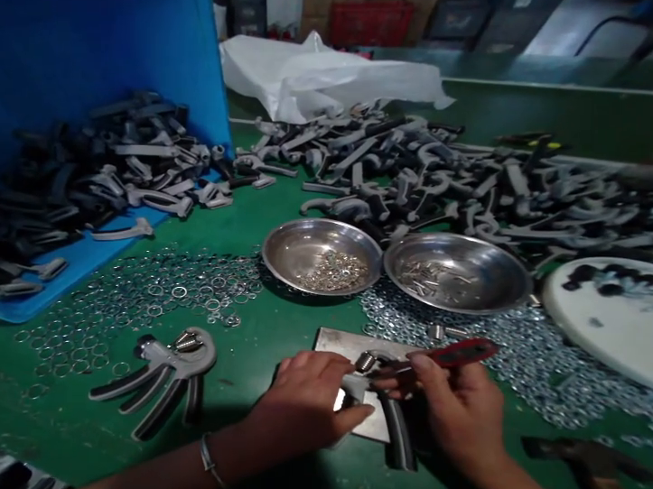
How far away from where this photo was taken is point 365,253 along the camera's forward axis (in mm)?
488

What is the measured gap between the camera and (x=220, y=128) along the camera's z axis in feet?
1.972

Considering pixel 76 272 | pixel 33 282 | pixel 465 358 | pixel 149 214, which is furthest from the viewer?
pixel 149 214

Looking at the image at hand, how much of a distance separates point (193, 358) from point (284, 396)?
5.48 inches

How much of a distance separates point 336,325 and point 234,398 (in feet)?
0.618

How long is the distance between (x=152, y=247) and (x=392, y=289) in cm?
42.2

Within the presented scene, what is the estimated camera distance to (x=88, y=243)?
0.429 meters

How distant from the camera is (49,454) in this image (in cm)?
20.6

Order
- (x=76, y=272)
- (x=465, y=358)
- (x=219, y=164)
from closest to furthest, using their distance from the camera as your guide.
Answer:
1. (x=465, y=358)
2. (x=76, y=272)
3. (x=219, y=164)

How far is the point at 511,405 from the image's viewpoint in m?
0.358

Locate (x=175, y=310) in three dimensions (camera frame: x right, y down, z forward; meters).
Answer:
(-0.225, 0.129, 0.372)

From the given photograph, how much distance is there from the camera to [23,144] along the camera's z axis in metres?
0.386

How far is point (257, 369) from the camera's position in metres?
0.328

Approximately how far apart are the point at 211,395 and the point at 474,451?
27.0 centimetres

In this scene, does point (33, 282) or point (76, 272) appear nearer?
point (33, 282)

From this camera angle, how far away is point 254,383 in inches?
12.36

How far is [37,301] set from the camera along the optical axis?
32.8 centimetres

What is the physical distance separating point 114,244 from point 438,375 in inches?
21.27

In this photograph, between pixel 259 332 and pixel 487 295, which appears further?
pixel 487 295

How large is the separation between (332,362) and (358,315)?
13.4 centimetres

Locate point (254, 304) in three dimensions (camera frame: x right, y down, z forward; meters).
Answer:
(-0.108, 0.121, 0.404)

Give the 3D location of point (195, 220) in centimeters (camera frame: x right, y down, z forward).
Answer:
(-26.1, -6.5, 54.1)

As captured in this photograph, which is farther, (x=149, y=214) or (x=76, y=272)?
(x=149, y=214)
